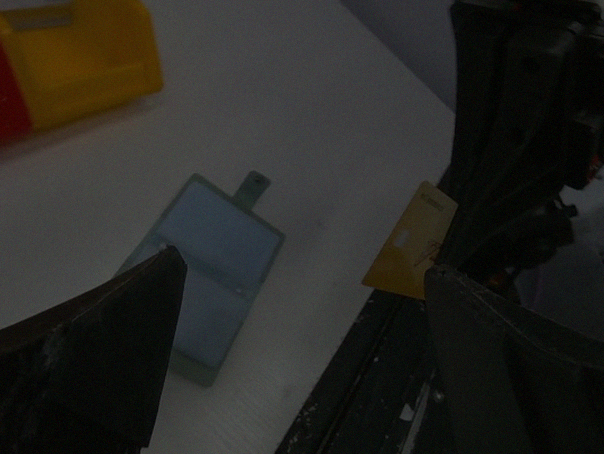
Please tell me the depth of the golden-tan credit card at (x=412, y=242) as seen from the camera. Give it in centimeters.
20.3
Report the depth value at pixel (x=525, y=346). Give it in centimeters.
7.6
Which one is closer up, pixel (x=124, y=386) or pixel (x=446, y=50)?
pixel (x=124, y=386)
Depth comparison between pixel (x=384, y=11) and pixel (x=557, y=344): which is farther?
pixel (x=384, y=11)
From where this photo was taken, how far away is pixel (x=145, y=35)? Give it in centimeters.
38.1
